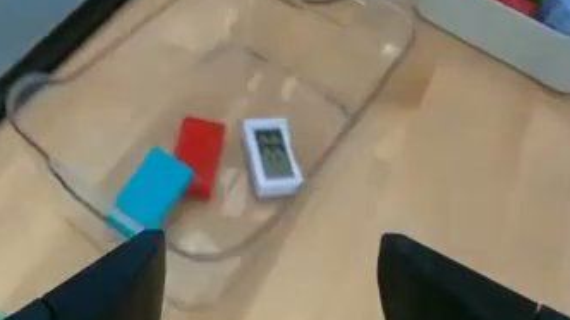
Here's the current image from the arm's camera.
### Should the TCP slide left or right to align with the red block at (200, 153)?
left

### What forward distance along the gripper's axis separates the fingertips from the light-blue block at (153, 188)?
263mm

### So is the light-blue block at (153, 188) left of the fingers, or right of them?
left

### Is the gripper going to be short of the red block at (200, 153) even after moving 200mm in the direction it points? (yes/no)
yes

